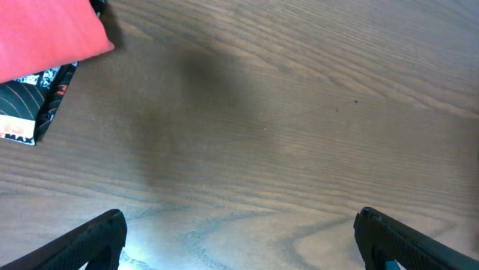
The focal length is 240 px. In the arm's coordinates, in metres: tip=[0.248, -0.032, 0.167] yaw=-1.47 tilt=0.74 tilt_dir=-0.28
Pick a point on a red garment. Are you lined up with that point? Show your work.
Red garment: pixel (52, 30)
Spot straight below the gripper: (186, 200)
Error right in the image ≈ -0.122 m
Error up in the image ≈ 0.135 m
Image right, in the arm's axes = (cos(yaw), sin(yaw)) = (cos(-1.47), sin(-1.47)) = (0.101, -0.995)
Image up, in the arm's axes = (-sin(yaw), cos(yaw)) = (0.995, 0.101)
Move = error right · image right + error up · image up = -0.122 · (0.101, -0.995) + 0.135 · (0.995, 0.101) = (0.122, 0.135) m
Goal = tip + move = (0.248, -0.032) + (0.122, 0.135) = (0.370, 0.103) m
Length of the move = √(0.122² + 0.135²) = 0.182 m
Lined up (within 0.02 m)? 0.182 ≥ 0.02, so no
